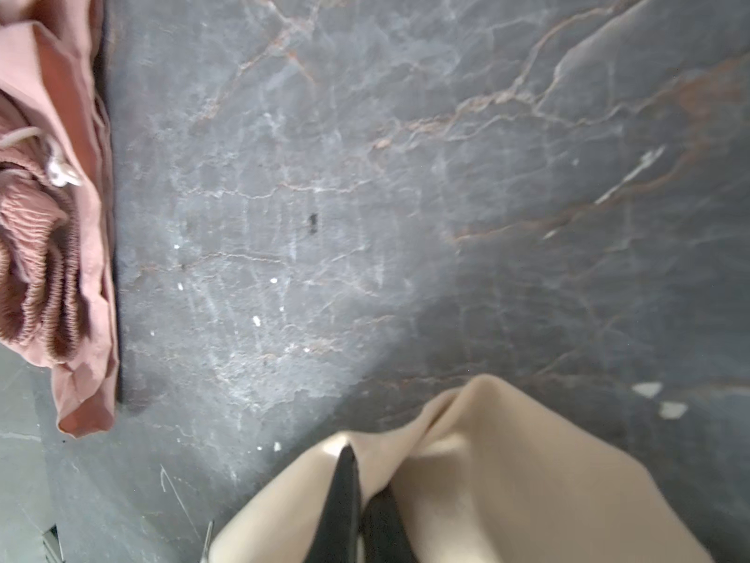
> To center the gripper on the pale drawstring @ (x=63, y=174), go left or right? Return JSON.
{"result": "left"}
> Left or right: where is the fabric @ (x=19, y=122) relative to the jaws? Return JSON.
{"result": "left"}
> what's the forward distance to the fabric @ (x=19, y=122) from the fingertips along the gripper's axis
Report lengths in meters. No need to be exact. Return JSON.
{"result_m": 0.17}
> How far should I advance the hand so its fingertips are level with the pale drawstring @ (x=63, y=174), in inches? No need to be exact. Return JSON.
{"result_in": 6}
